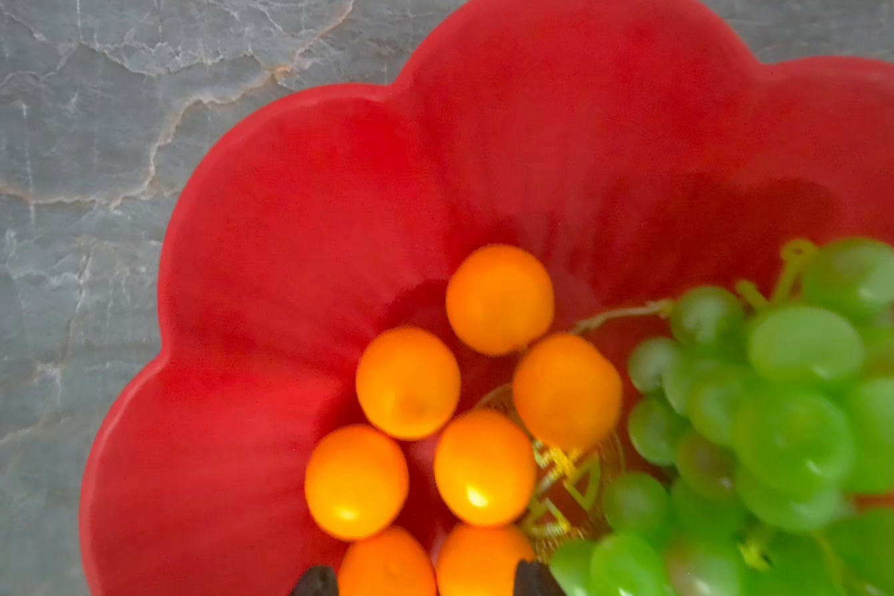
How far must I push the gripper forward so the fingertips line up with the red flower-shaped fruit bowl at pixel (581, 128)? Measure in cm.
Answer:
~7.4 centimeters
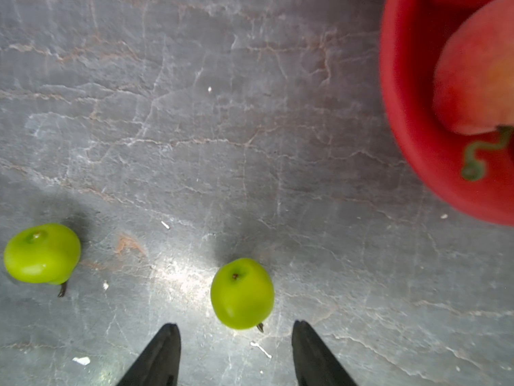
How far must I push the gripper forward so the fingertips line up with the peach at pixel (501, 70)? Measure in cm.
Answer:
~1.8 centimeters
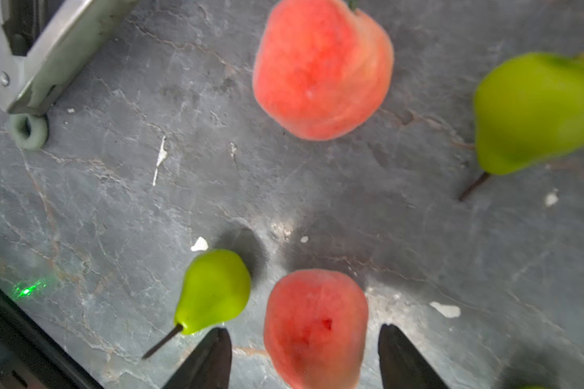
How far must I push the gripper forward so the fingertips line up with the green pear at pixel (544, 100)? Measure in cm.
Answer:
~0.8 centimeters
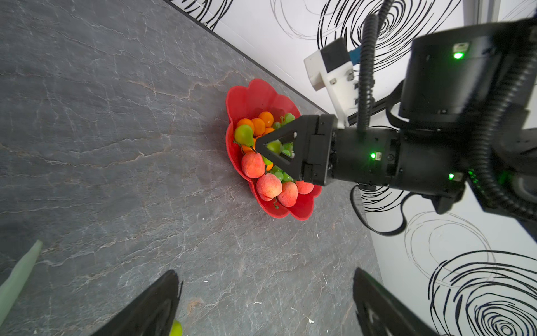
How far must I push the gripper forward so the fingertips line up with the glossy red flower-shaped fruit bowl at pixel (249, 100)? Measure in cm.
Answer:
~29.8 centimeters
